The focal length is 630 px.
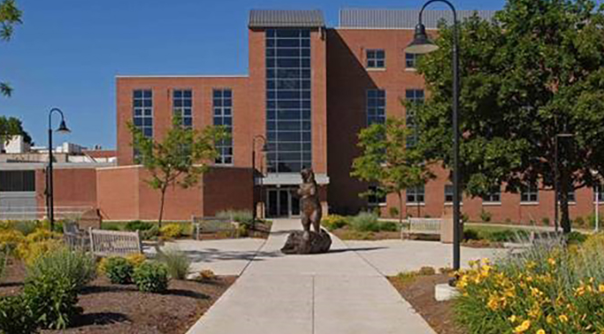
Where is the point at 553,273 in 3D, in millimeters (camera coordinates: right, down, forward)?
(2934, 1245, 7400)

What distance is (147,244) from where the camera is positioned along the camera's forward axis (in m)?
20.8

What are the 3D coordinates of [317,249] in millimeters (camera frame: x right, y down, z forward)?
(446, 2456, 18737)

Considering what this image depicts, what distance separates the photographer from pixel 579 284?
22.2ft

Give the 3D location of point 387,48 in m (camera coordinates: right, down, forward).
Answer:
(7.58, -10.51, 56.00)

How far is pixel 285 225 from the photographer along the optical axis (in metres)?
39.2

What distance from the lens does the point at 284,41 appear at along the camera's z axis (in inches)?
2111

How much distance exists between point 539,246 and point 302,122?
44.6m

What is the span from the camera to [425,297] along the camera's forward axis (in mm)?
10203

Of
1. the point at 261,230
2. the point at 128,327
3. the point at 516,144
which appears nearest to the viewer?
the point at 128,327

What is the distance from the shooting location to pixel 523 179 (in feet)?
79.9

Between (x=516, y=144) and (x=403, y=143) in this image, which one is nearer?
(x=516, y=144)

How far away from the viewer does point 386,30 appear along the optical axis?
56.4 metres

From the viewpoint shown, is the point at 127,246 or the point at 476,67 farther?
the point at 476,67

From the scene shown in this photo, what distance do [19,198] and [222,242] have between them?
40539 mm

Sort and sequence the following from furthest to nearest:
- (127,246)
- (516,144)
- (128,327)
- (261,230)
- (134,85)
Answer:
(134,85) > (261,230) > (516,144) > (127,246) > (128,327)

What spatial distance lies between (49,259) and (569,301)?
688cm

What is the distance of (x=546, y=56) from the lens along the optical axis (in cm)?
2122

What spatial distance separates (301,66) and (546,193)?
23379 mm

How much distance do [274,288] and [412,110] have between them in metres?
15.1

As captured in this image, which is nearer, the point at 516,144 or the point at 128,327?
the point at 128,327

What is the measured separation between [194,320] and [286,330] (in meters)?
1.48

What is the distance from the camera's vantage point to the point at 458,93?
36.6ft
